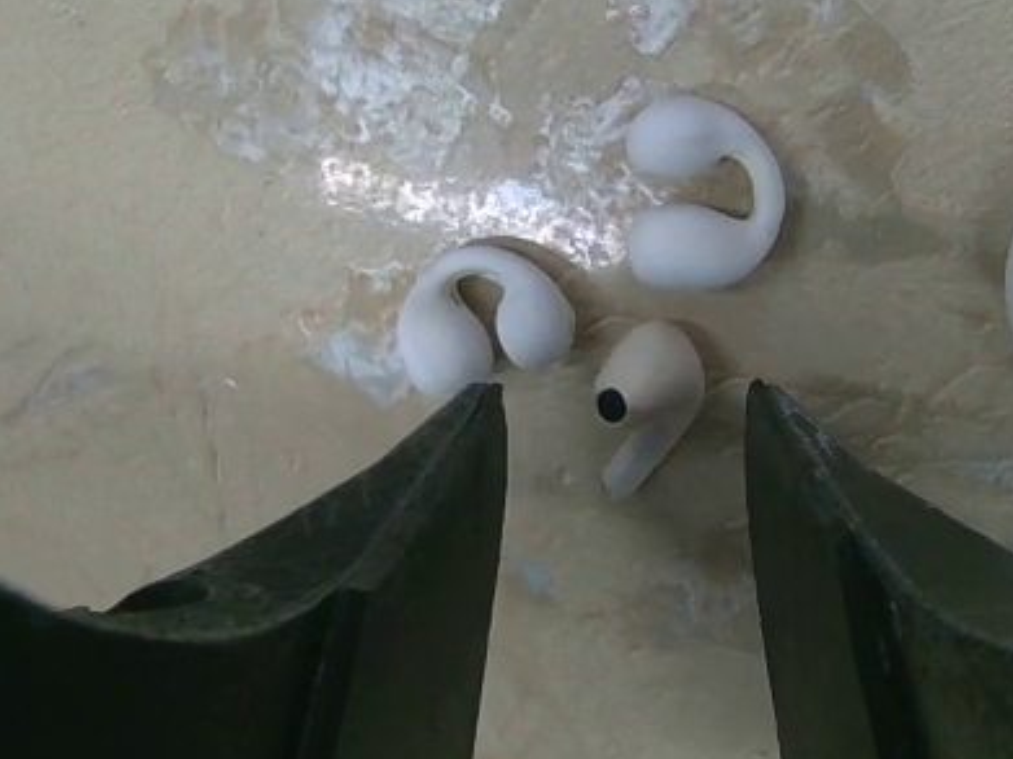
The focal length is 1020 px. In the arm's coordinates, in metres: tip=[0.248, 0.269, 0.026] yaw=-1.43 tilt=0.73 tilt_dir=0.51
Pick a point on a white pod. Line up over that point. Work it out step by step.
White pod: at (648, 387)
Where the gripper would land: (626, 403)
Offset right in the picture ≈ 0.002 m
Offset up in the picture ≈ 0.003 m
Picture right, in the arm's axes = (cos(yaw), sin(yaw)) = (cos(-1.43), sin(-1.43)) = (0.140, -0.990)
Picture up, in the arm's axes = (-sin(yaw), cos(yaw)) = (0.990, 0.140)
Move = offset right · picture right + offset up · picture up = 0.002 · (0.140, -0.990) + 0.003 · (0.990, 0.140) = (0.003, -0.002) m
New position = tip + move = (0.248, 0.269) + (0.003, -0.002) = (0.251, 0.267) m
Distance to move = √(0.003² + (-0.002)²) = 0.004 m
Lined up before the move (within 0.02 m)? 0.004 < 0.02, so yes
